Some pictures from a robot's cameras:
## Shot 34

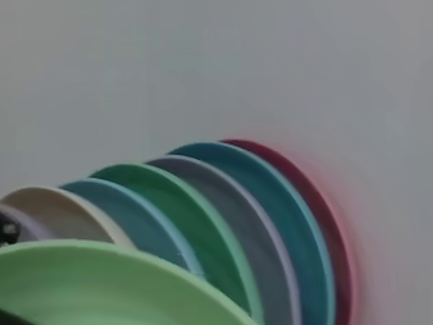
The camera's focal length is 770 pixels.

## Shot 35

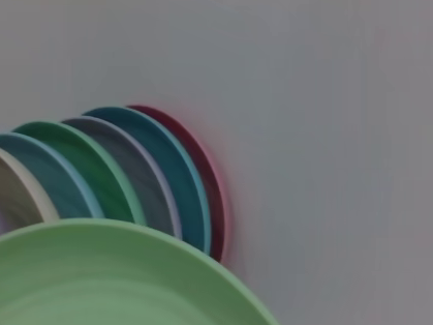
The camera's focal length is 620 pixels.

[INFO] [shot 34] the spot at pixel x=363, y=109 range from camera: 18.9 inches
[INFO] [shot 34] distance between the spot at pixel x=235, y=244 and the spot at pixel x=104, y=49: 9.2 inches
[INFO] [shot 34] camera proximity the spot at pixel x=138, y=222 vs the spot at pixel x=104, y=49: the spot at pixel x=138, y=222
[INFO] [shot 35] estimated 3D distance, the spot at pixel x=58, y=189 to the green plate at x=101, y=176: 1.3 inches
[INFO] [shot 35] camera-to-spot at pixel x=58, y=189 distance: 16.1 inches
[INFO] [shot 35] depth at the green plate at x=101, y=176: 16.8 inches
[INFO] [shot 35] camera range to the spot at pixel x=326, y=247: 18.8 inches
